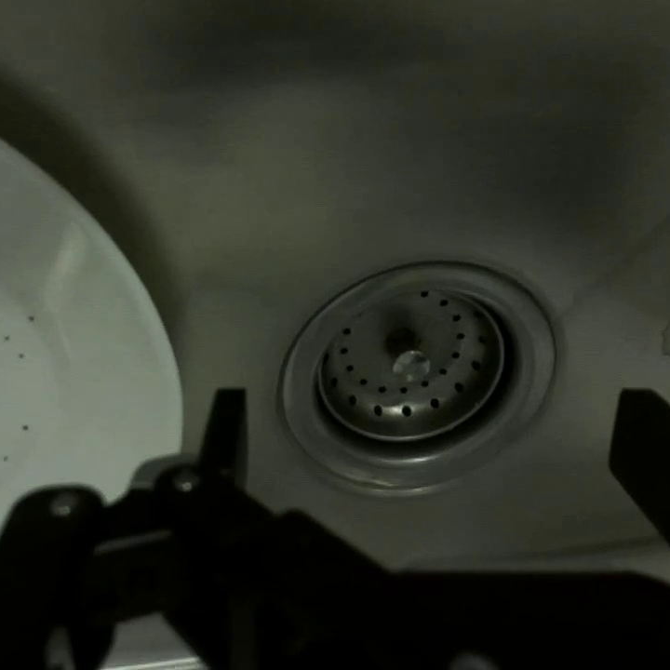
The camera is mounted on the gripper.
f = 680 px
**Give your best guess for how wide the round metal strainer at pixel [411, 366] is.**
7.7 cm

